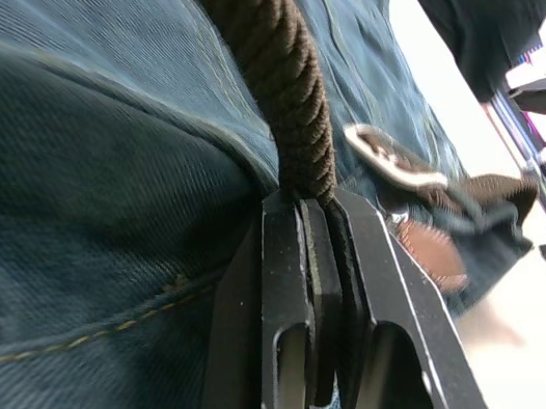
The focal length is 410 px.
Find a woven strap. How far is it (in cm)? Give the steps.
Location: (279, 57)
Edges: (243, 77), (313, 43)
Size in the image = sqrt((313 - 243)^2 + (77 - 43)^2) = 78 px
Actual size: about 1.3 cm
Distance = focal length * actual size / size in the image = 410 * 1.3 / 78 = 6.8 cm
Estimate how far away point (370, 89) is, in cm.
25.0
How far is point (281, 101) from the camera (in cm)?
7.0
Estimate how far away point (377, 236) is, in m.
0.07
